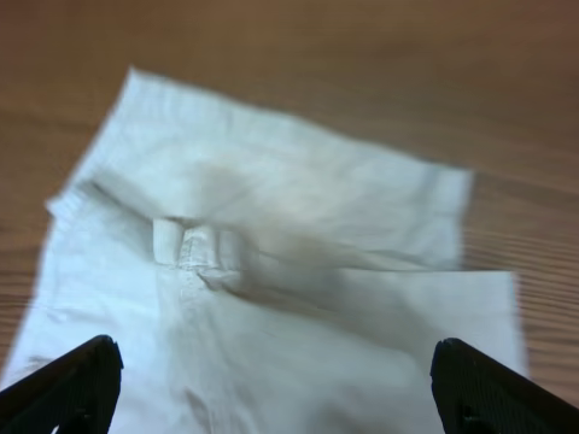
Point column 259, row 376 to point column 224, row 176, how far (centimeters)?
14.6 cm.
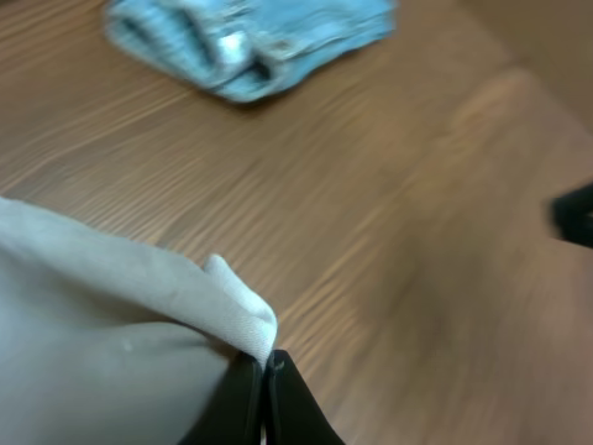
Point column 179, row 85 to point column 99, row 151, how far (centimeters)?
10.8 cm.
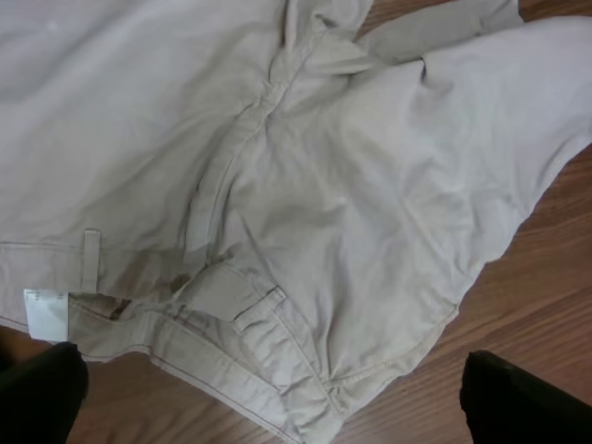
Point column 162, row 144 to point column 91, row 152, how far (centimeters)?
5.7 cm.
